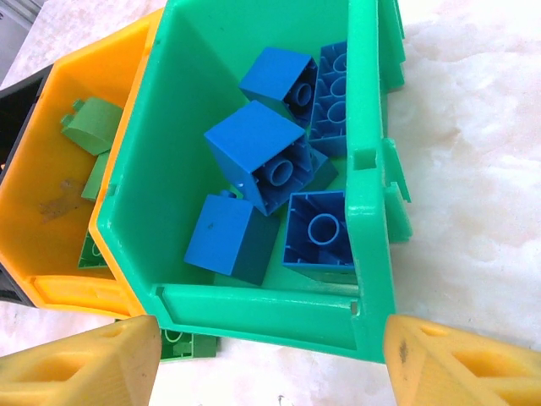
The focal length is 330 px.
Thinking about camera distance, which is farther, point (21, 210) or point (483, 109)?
point (21, 210)

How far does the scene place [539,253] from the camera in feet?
0.422

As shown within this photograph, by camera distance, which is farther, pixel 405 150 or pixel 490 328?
pixel 405 150

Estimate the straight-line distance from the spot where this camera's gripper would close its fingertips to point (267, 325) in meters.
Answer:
0.042

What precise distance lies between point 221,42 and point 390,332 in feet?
0.616

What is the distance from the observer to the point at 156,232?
15.8 cm

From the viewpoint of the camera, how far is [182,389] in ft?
0.612

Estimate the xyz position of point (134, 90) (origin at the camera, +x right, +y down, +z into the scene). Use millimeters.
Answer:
(-71, -61, 174)

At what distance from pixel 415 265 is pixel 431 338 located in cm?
8.0

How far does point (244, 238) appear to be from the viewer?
6.35 inches

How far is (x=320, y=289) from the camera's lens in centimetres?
16.4

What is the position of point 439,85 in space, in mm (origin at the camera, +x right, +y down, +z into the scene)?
(89, -64, 174)

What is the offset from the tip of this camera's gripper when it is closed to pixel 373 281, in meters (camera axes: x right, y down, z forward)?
(0.030, -0.013, 0.005)

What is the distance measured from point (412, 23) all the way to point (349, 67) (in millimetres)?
123

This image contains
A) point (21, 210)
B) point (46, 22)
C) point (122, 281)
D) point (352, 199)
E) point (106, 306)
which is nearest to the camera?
point (352, 199)

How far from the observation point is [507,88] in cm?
15.6

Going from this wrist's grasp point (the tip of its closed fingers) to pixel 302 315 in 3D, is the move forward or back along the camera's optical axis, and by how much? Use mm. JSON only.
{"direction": "forward", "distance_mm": 30}

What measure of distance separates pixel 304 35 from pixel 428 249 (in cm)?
13.5

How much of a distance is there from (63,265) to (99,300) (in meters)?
0.068

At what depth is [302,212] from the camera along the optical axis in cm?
14.3

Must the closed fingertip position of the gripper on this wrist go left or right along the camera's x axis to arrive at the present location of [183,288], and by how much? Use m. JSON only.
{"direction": "left", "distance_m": 0.040}

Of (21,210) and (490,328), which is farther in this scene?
(21,210)

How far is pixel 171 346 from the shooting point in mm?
183

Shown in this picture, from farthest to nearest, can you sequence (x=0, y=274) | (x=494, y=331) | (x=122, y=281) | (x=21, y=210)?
(x=0, y=274) → (x=21, y=210) → (x=122, y=281) → (x=494, y=331)

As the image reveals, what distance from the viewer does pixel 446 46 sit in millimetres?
180

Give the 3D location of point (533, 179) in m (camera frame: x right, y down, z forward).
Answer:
(0.111, -0.011, 0.138)

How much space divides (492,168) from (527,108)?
0.032 metres
